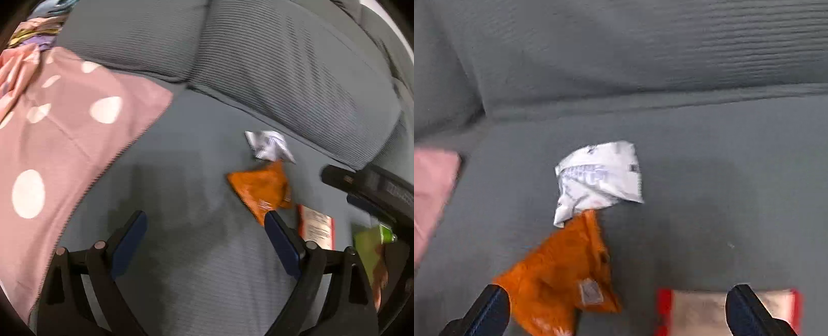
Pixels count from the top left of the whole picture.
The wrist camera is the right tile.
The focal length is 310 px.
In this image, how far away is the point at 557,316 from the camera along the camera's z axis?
19.1 centimetres

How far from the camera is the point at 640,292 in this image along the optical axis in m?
0.215

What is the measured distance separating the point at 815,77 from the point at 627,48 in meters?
0.207

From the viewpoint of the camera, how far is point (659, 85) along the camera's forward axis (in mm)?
328

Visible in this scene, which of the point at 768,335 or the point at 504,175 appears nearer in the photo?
the point at 768,335

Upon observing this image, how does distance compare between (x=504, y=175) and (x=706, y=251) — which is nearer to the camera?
(x=706, y=251)

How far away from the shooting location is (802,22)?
0.783ft

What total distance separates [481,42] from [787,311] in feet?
1.343

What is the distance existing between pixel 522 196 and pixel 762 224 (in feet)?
0.775

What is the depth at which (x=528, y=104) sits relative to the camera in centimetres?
39.6

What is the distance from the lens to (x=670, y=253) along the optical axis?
23.0 cm

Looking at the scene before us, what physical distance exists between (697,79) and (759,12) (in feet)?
0.328

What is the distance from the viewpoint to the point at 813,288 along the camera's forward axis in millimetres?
178

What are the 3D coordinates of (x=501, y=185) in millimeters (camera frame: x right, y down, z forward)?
(-139, 18, 340)

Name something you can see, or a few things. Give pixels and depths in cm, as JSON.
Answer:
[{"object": "crumpled white packet", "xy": [596, 179], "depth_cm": 24.6}, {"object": "grey sofa seat", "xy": [798, 187], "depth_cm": 23.7}, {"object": "orange packet", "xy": [562, 292], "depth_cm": 18.9}]

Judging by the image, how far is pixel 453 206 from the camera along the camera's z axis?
0.344 m

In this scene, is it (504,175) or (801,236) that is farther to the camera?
(504,175)

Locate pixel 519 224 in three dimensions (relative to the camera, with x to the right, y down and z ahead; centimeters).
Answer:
(-10.0, 5.5, 29.2)
